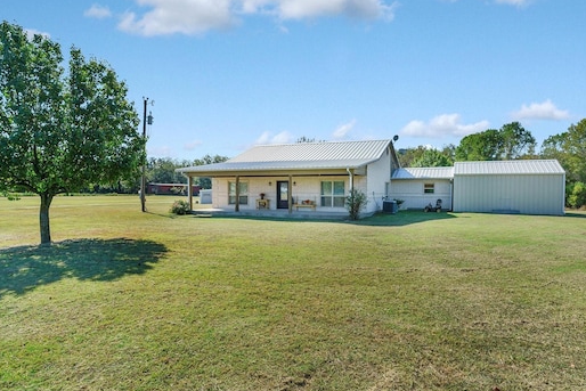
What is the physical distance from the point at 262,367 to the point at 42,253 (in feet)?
25.4

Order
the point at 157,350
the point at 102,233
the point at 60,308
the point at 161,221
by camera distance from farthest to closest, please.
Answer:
the point at 161,221, the point at 102,233, the point at 60,308, the point at 157,350

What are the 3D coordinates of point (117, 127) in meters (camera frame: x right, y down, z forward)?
(-5.07, -1.98, 11.14)

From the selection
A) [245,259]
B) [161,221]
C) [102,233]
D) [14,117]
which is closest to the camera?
[245,259]

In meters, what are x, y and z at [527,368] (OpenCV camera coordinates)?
(2.30, 1.70, 3.38)

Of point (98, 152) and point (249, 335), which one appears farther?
point (98, 152)

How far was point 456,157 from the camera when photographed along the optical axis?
51778 mm

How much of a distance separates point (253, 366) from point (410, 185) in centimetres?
2374

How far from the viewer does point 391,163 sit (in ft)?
86.1

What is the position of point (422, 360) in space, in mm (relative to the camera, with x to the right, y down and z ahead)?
(1316, 1679, 3575)

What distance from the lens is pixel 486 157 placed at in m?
49.6

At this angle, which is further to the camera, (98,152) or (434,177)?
(434,177)

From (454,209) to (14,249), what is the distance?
22259mm

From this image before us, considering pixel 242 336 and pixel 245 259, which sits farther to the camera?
pixel 245 259

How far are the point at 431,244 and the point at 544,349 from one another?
6305 mm

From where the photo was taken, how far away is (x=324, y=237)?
1124 cm

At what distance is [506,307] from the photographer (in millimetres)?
4970

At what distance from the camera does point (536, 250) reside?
29.2 feet

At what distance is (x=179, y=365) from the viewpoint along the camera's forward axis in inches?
144

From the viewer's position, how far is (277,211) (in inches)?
810

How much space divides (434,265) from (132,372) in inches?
235

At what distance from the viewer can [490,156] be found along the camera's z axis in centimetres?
4987

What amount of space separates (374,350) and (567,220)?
17.8m
